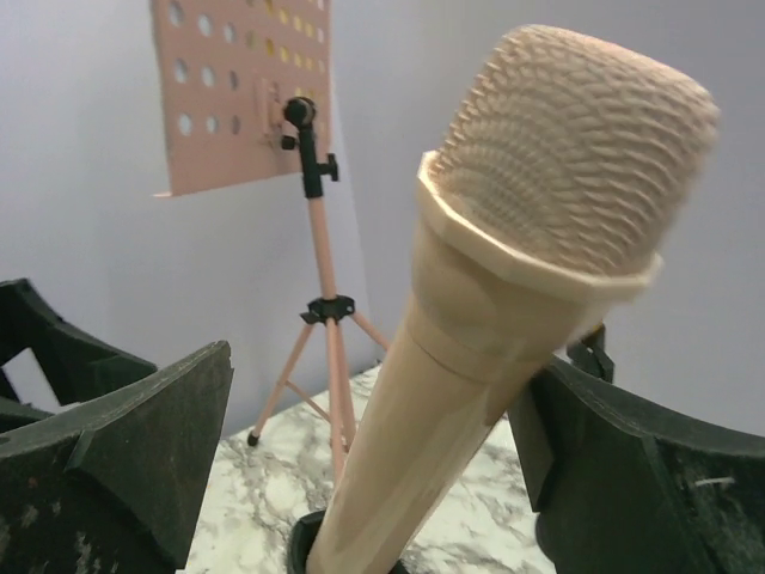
How much distance separates the camera from the microphone? Reply in plain English. Answer: The microphone sits about 84 mm away.
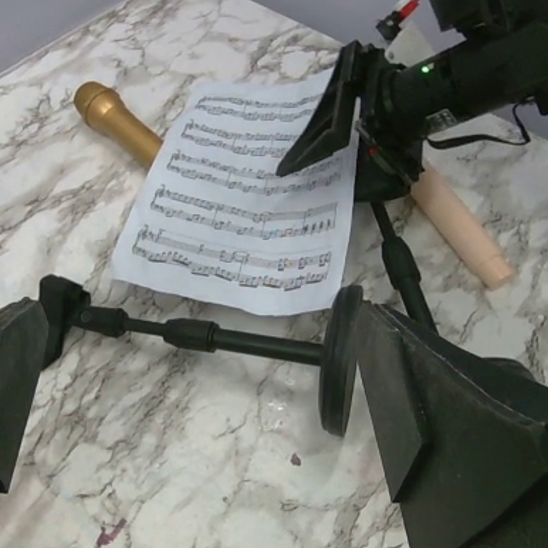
How much distance separates the camera from the white page? Reply in plain English. Answer: The white page sits about 522 mm away.
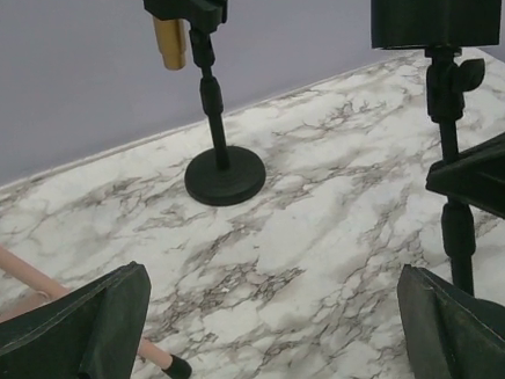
How much distance separates the camera from the gold microphone? Reply in plain English. Answer: The gold microphone sits about 503 mm away.
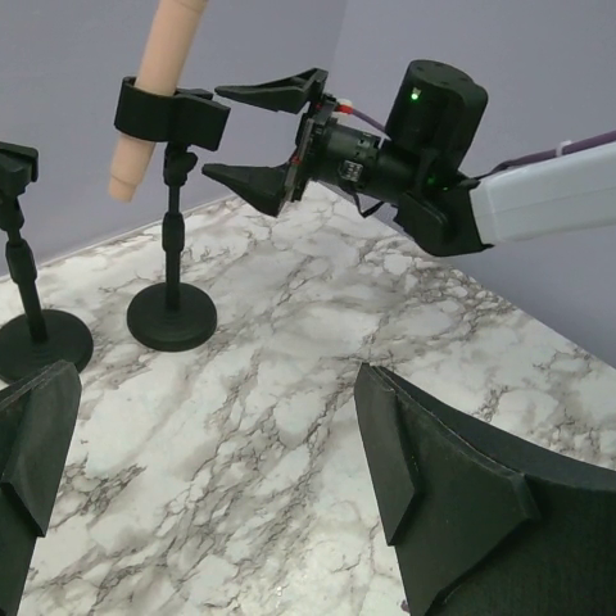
How much distance separates the camera from the microphone located at (176, 19)? Reply in plain English. Answer: The microphone located at (176, 19) sits about 383 mm away.
